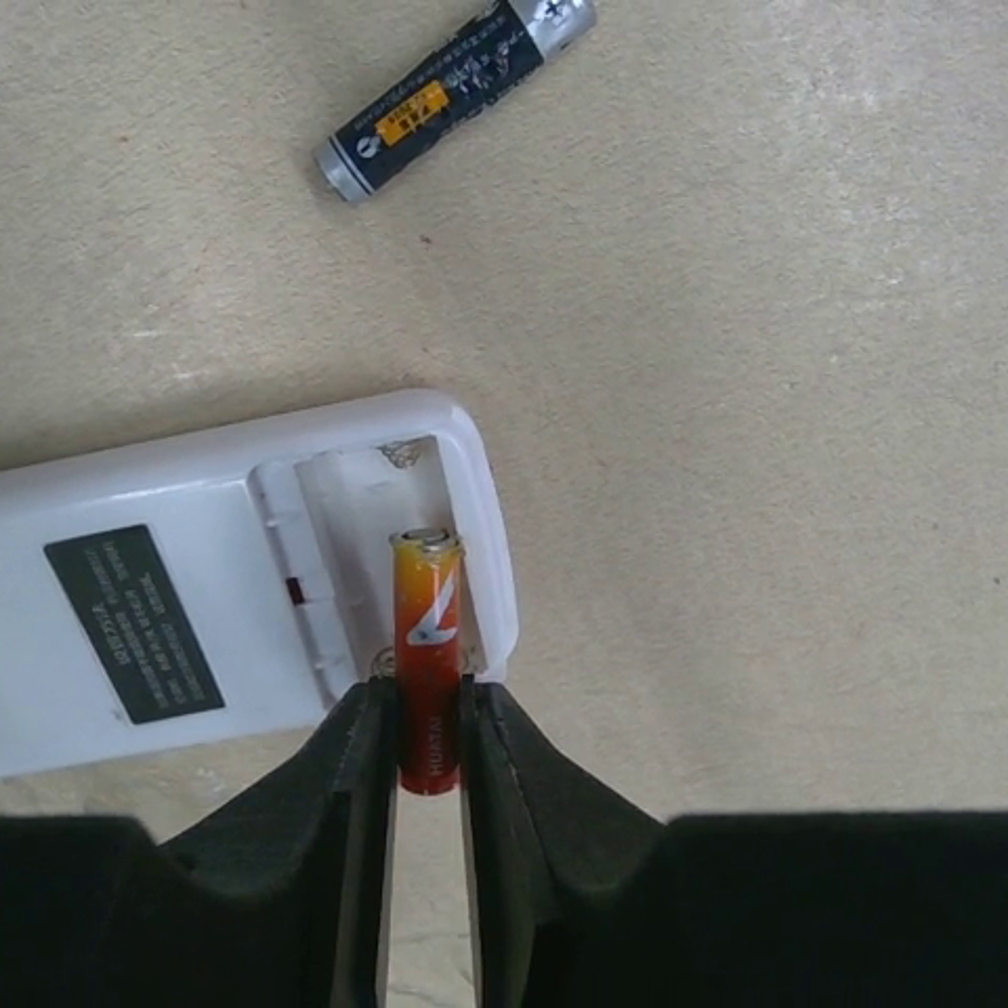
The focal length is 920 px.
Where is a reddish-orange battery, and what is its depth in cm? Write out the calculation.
Location: (427, 547)
Endpoints: (426, 529), (435, 792)
Size in pixels = sqrt((435 - 426)^2 + (792 - 529)^2) = 263 px
Real size ≈ 4.1 cm
Depth = focal length * real size / size in pixels = 920 * 4.1 / 263 = 14.3 cm
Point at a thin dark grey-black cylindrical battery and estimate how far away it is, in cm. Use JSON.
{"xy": [500, 47], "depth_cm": 12.0}
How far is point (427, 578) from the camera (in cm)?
13.7
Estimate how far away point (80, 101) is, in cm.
12.7
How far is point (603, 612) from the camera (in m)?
0.173
